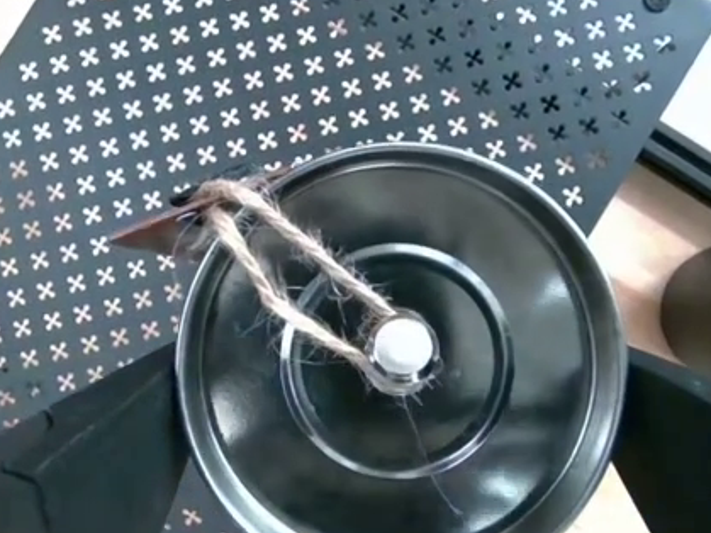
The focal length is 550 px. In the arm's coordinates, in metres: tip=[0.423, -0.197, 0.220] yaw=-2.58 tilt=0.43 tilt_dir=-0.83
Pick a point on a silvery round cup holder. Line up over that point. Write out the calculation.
Silvery round cup holder: at (403, 357)
Where the gripper would land: (402, 360)
Error right in the picture ≈ -0.001 m
Error up in the picture ≈ 0.003 m
Picture right, in the arm's axes = (cos(yaw), sin(yaw)) = (cos(-2.58), sin(-2.58)) = (-0.846, -0.533)
Picture up, in the arm's axes = (-sin(yaw), cos(yaw)) = (0.533, -0.846)
Move = error right × picture right + error up × picture up = -0.001 × (-0.846, -0.533) + 0.003 × (0.533, -0.846) = (0.002, -0.002) m
Target = tip + move = (0.423, -0.197) + (0.002, -0.002) = (0.425, -0.199) m
Length of the move = √(0.002² + (-0.002)²) = 0.003 m
Already lined up (within 0.02 m)? 0.003 < 0.02, so yes
